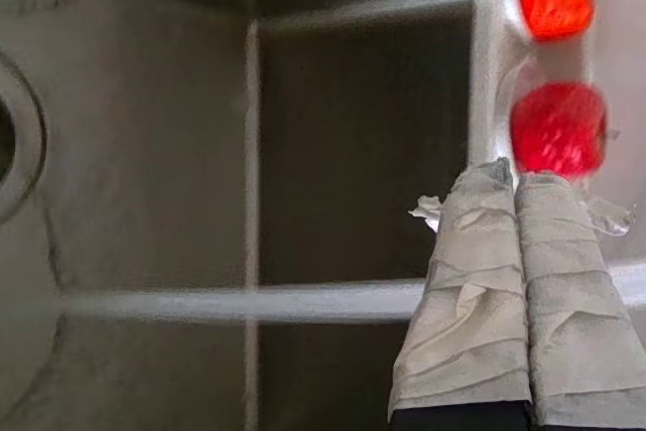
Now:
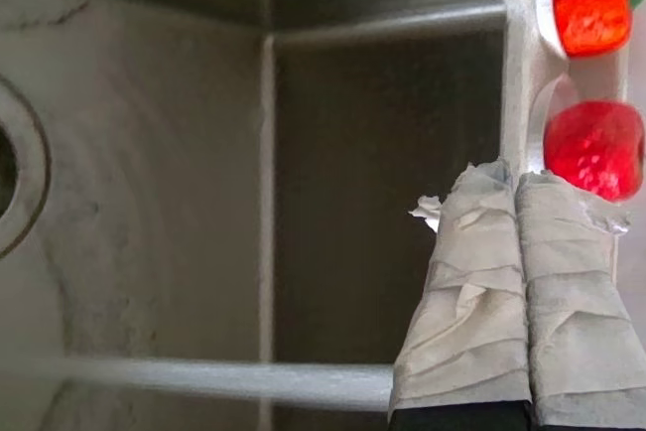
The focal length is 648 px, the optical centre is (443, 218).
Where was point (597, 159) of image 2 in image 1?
[560, 135]
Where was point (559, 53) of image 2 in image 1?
[524, 36]
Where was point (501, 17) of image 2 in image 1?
[469, 3]
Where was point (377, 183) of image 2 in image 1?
[355, 159]
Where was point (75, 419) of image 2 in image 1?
[71, 374]
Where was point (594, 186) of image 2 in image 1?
[558, 161]
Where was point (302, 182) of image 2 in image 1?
[284, 160]
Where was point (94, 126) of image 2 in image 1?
[87, 103]
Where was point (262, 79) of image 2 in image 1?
[246, 64]
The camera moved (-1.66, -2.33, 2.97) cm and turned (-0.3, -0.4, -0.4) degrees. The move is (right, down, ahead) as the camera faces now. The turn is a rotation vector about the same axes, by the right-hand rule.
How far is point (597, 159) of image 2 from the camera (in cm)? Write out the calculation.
Match in image 1: (560, 135)
Lens distortion: small
Corrected for the turn = (560, 135) rotated by (0.3, 0.4, 0.4) degrees = (565, 132)
Parallax in x = 565 - 597 = -32 px
Pixels from centre = 565 - 443 = 122 px
Depth = (focal length * move right - pixels from centre * move ahead) / parallax = (648 * (-1.66) - 122 * 2.97) / (-32) = (-1075.68 - 362.34) / (-32) = -1438.02 / (-32) = 44.9 cm
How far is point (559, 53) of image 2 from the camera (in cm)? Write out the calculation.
Match in image 1: (524, 36)
Lens distortion: small
Corrected for the turn = (524, 36) rotated by (0.3, 0.4, 0.4) degrees = (530, 33)
Parallax in x = 530 - 559 = -29 px
Pixels from centre = 530 - 443 = 87 px
Depth = (focal length * move right - pixels from centre * move ahead) / parallax = (648 * (-1.66) - 87 * 2.97) / (-29) = (-1075.68 - 258.39) / (-29) = -1334.07 / (-29) = 46.0 cm
